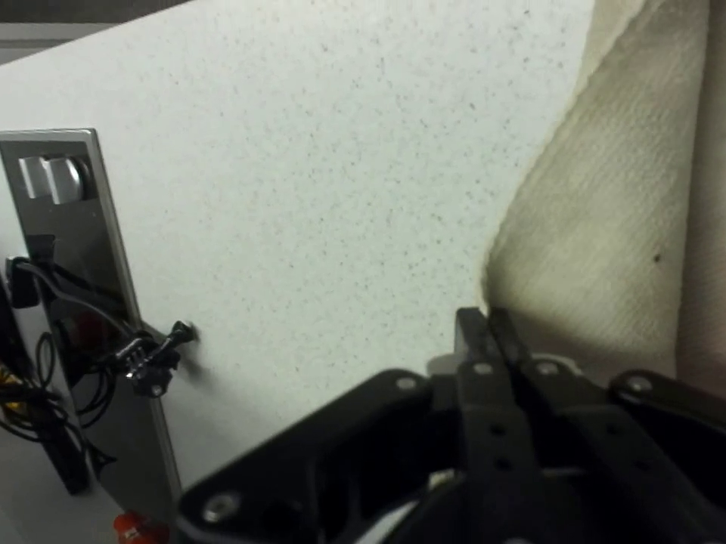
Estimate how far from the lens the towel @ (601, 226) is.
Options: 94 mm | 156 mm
156 mm
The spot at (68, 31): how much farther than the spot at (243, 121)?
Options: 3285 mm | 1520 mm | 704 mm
704 mm
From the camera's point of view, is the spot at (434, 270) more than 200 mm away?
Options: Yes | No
Yes
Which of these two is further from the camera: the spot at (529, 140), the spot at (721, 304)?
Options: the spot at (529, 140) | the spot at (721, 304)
the spot at (529, 140)
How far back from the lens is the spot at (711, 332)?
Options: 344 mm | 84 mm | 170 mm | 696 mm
170 mm
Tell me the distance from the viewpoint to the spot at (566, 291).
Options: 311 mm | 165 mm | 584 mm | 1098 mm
165 mm
